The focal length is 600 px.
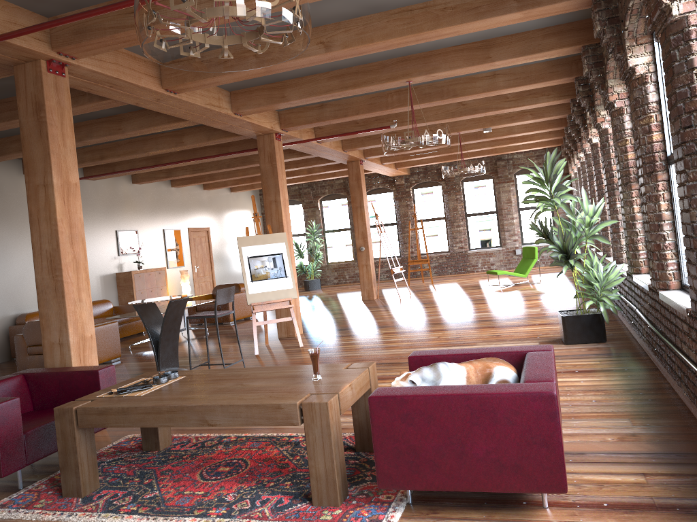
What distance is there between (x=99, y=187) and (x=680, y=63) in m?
11.3

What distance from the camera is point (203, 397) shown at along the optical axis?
3436mm

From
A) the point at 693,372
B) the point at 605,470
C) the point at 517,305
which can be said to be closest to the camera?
the point at 605,470

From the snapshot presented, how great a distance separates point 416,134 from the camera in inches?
261

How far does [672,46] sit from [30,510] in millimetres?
4523

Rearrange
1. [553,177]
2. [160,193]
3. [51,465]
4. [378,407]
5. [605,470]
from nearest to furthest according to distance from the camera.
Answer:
[378,407] → [605,470] → [51,465] → [553,177] → [160,193]

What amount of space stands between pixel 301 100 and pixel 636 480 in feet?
18.5

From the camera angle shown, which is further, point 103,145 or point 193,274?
point 193,274

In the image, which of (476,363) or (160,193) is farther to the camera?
(160,193)

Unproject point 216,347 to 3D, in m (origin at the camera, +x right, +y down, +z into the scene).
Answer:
(-1.94, 1.68, 8.85)

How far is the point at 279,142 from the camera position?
30.2ft

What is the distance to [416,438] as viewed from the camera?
2.81 meters

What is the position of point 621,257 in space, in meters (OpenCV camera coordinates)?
(3.41, 0.31, 7.52)

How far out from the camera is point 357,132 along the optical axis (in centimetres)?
950

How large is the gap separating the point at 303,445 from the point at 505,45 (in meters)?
4.75

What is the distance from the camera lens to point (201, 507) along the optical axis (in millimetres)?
3215

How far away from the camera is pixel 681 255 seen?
4.63m

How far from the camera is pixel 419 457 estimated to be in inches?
111

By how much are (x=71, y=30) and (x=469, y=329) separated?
18.9ft

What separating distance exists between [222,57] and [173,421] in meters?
2.00

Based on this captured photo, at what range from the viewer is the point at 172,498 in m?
3.38

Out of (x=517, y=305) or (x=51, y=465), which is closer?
(x=51, y=465)

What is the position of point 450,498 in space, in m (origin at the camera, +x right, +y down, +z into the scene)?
(0.52, 1.34, 3.04)
